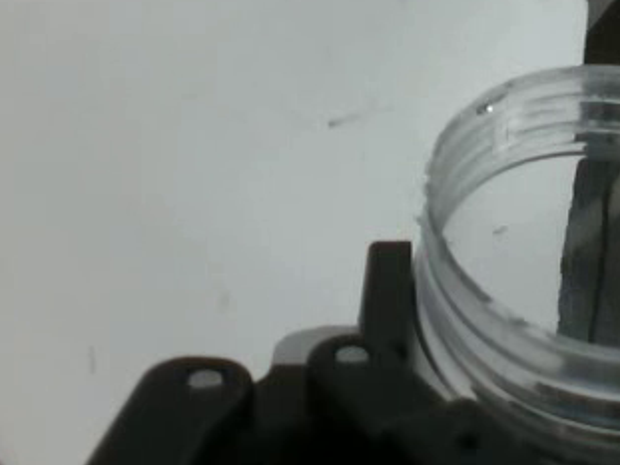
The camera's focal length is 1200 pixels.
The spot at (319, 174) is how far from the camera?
24.4 in

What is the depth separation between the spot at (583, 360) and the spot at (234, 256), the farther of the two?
16.1 in

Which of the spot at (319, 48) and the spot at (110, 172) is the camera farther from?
The spot at (319, 48)

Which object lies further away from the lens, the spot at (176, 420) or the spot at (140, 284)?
The spot at (140, 284)

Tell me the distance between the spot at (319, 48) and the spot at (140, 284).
8.3 in

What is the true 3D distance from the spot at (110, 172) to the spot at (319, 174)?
4.4 in

